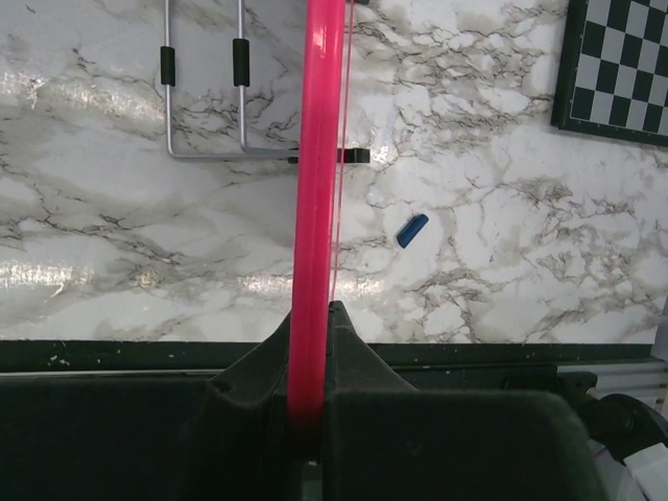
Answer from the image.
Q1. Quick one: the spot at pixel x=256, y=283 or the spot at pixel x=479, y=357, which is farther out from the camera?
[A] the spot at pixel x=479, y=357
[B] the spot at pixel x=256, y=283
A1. [A] the spot at pixel x=479, y=357

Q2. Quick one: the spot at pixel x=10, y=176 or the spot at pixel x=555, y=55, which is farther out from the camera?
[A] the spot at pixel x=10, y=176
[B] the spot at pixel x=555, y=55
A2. [B] the spot at pixel x=555, y=55

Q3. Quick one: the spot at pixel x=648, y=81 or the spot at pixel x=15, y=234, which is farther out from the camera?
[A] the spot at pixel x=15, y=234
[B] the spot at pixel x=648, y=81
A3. [B] the spot at pixel x=648, y=81

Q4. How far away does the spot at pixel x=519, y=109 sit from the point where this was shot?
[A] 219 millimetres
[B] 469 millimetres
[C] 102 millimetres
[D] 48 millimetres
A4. [B] 469 millimetres

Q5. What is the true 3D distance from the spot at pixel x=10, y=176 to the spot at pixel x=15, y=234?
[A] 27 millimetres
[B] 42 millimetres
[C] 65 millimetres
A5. [B] 42 millimetres

